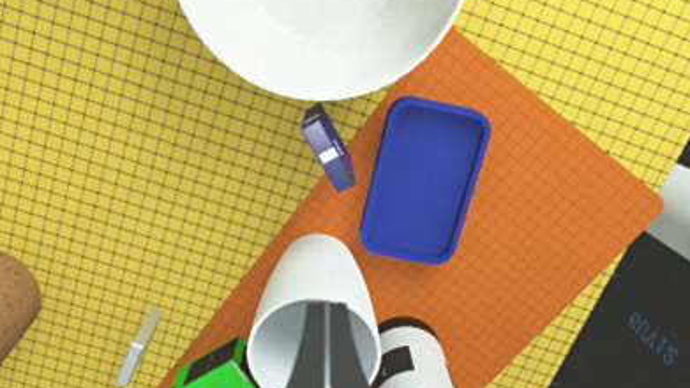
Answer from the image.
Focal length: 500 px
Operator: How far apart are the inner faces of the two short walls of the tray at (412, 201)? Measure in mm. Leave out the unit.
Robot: 112
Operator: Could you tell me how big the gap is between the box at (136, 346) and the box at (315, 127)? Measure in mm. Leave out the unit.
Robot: 188
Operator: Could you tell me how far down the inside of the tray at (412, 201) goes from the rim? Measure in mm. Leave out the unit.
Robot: 8
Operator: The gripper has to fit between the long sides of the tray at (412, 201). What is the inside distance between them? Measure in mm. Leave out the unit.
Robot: 65
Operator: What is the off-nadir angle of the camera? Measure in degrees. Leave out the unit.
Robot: 20
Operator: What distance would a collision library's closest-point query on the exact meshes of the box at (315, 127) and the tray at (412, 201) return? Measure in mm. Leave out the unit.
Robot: 18
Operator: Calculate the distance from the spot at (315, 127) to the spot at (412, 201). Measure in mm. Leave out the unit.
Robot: 118
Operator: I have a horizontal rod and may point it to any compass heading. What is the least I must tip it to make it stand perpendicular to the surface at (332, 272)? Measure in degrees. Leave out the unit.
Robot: 3
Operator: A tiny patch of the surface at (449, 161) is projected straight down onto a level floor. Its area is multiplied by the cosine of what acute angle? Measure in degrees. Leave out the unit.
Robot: 0
